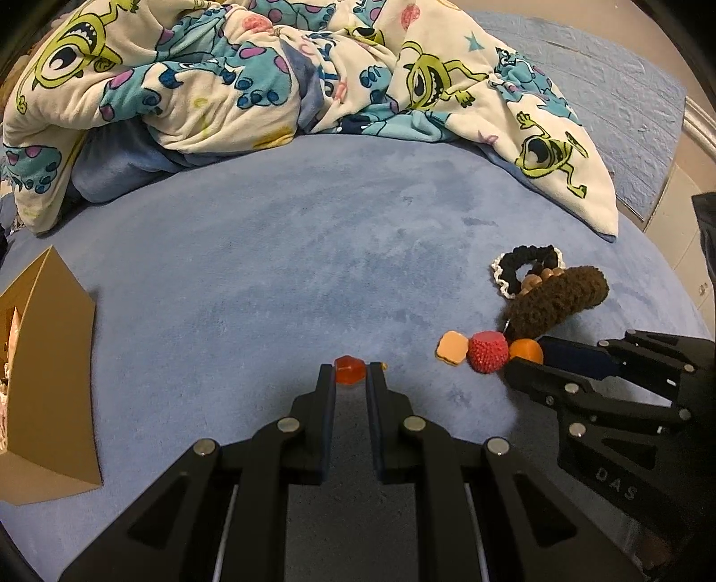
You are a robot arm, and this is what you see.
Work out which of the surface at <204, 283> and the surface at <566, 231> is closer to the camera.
The surface at <204, 283>.

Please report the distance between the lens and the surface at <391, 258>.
Approximately 0.207 meters.

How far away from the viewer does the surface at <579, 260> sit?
Approximately 0.208 meters.

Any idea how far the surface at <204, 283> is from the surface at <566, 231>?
Approximately 0.372 meters.

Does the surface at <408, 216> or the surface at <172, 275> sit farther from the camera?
The surface at <408, 216>.

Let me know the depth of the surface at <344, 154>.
Approximately 0.346 meters.

